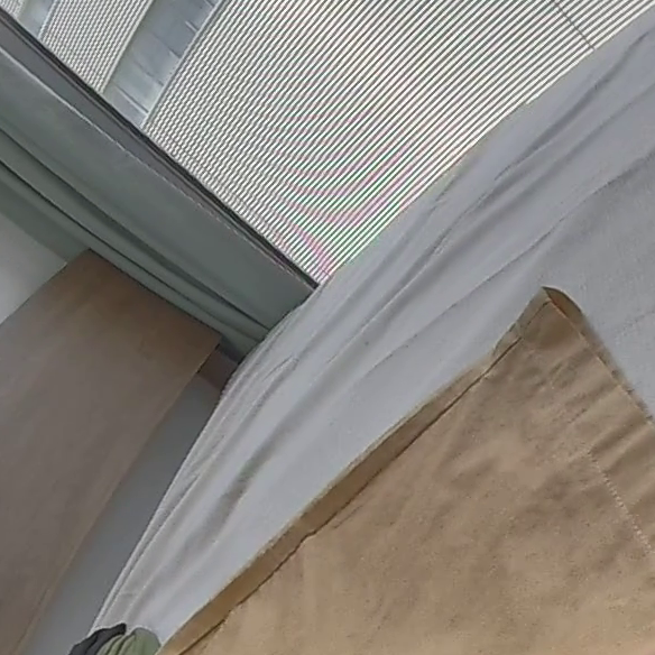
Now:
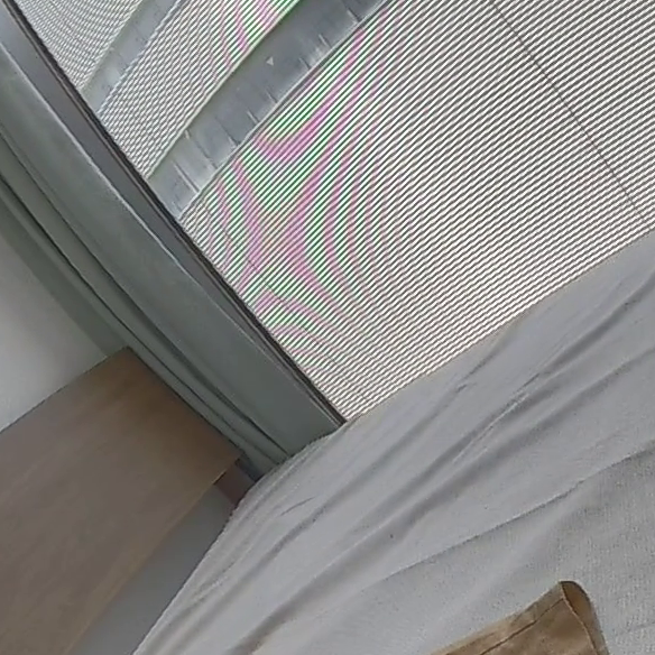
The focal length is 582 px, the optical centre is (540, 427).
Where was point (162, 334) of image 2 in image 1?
[120, 227]
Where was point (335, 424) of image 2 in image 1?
[313, 288]
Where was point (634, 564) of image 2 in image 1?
[630, 265]
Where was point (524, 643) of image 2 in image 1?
[508, 366]
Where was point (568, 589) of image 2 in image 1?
[552, 294]
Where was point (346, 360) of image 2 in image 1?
[320, 232]
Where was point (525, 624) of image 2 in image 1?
[507, 345]
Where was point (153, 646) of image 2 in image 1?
[151, 534]
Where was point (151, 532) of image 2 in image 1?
[139, 427]
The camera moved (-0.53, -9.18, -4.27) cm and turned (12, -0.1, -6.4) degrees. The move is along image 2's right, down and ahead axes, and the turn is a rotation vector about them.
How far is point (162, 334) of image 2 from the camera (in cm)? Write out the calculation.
Match in image 1: (120, 227)
Lens distortion: too large to triangulate
Estimated depth: about 118.7 cm
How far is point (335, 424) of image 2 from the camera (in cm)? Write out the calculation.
Match in image 1: (313, 288)
Lens distortion: too large to triangulate
Estimated depth: about 133.0 cm
